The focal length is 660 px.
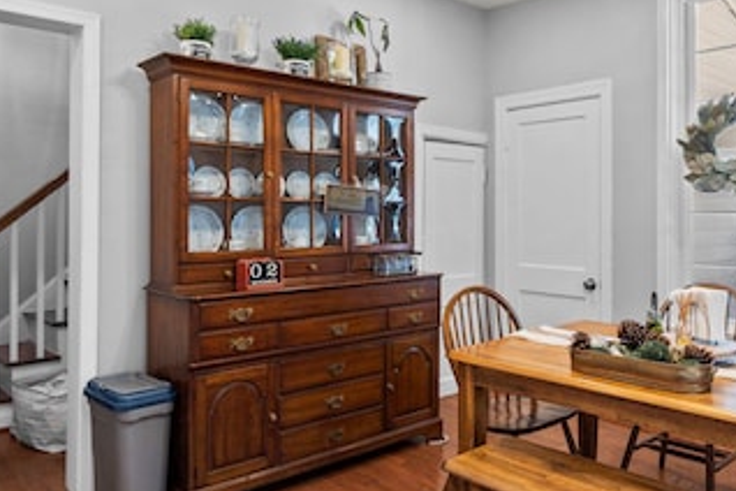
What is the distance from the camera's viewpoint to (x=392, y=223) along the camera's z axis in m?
4.01

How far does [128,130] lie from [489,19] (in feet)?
8.82

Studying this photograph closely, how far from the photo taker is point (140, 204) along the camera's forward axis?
3405 millimetres

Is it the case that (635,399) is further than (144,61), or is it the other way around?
(144,61)

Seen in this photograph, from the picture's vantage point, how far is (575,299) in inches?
166

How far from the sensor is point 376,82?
3914 mm

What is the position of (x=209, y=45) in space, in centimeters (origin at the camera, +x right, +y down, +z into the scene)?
(-71, -95, 327)

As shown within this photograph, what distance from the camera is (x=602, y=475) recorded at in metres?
2.06

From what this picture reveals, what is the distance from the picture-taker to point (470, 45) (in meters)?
4.71

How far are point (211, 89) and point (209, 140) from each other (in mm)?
238

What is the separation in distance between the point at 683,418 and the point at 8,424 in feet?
13.3

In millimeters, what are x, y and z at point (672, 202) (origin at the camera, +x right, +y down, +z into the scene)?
(1791, -250, 3640)

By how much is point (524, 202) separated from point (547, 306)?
0.74 meters

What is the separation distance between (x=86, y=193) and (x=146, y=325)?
2.22 ft

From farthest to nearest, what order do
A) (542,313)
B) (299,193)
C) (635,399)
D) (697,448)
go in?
(542,313), (299,193), (697,448), (635,399)

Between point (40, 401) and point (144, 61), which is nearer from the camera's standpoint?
point (144, 61)

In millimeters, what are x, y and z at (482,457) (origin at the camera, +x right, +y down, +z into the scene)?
(400, 713, 2254)

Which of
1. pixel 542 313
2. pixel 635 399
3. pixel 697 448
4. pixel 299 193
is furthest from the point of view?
pixel 542 313

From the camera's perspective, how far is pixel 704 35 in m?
3.53

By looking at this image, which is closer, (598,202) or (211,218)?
(211,218)

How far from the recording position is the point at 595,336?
8.29 feet

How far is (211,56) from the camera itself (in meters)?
3.36

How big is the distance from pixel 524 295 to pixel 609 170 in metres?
1.10
